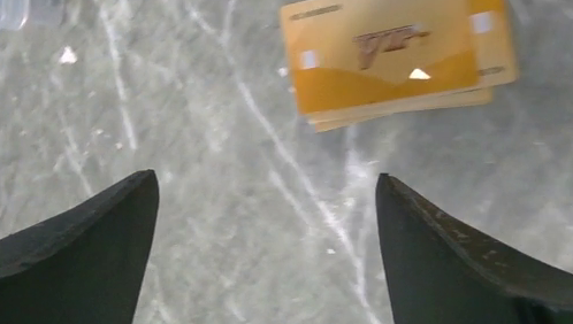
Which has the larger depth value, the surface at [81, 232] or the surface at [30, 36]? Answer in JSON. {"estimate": "surface at [30, 36]"}
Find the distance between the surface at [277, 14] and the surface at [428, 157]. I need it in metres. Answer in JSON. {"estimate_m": 0.101}
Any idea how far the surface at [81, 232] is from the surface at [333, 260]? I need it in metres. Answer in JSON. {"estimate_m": 0.181}
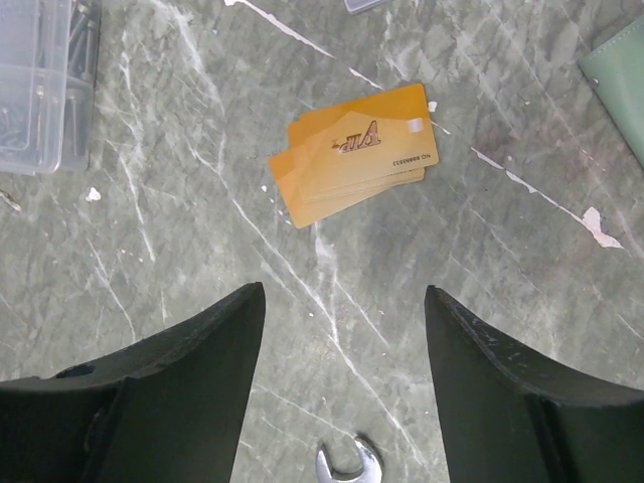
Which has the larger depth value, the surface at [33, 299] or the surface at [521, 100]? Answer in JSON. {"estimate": "surface at [33, 299]"}
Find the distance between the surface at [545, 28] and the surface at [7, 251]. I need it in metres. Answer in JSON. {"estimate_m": 0.429}
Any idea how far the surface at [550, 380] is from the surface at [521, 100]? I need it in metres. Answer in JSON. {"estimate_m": 0.247}
